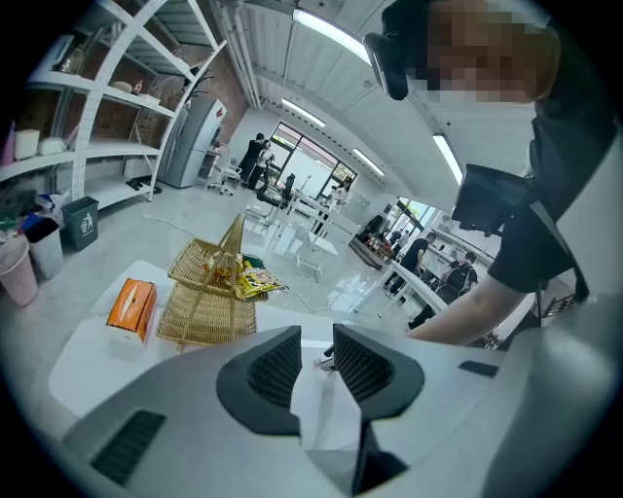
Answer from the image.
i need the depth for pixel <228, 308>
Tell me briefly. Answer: The photo places pixel <228, 308> at a depth of 0.42 meters.
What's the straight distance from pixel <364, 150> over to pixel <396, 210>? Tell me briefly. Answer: The Euclidean distance from pixel <364, 150> to pixel <396, 210> measures 2.17 meters.
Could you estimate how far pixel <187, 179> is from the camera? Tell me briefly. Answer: Pixel <187, 179> lies at roughly 1.85 meters from the camera.
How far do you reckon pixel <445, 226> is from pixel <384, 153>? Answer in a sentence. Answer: Measured point to point, pixel <445, 226> and pixel <384, 153> are 2.37 meters apart.
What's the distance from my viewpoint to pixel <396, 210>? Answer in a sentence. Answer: From the viewpoint of this photo, pixel <396, 210> is 4.38 meters away.
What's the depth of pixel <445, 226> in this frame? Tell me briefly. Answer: Along the camera's viewing axis, pixel <445, 226> is 2.76 meters out.
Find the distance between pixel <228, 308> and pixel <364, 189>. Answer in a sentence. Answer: Measured point to point, pixel <228, 308> and pixel <364, 189> are 5.37 meters apart.
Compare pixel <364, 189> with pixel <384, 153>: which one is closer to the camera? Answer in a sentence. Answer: Between pixel <364, 189> and pixel <384, 153>, the lens is nearest to pixel <384, 153>.
